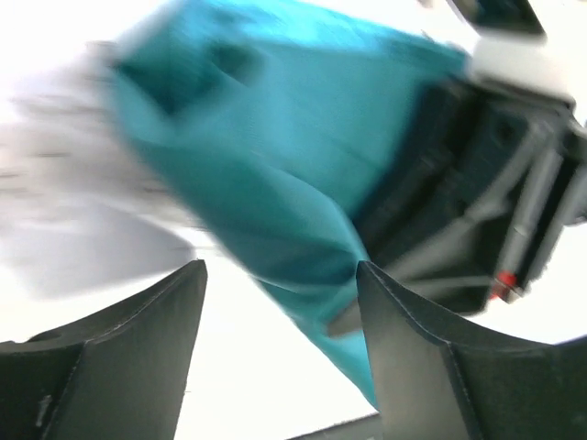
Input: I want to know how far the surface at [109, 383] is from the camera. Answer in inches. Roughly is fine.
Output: 3 in
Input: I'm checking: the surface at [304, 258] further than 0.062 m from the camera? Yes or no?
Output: yes
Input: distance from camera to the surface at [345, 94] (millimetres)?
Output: 155 mm
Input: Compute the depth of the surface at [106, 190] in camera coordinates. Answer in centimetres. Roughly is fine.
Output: 12 cm
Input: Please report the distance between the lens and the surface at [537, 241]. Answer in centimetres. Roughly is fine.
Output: 16 cm
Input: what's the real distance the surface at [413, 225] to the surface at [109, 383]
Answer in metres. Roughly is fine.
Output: 0.13 m
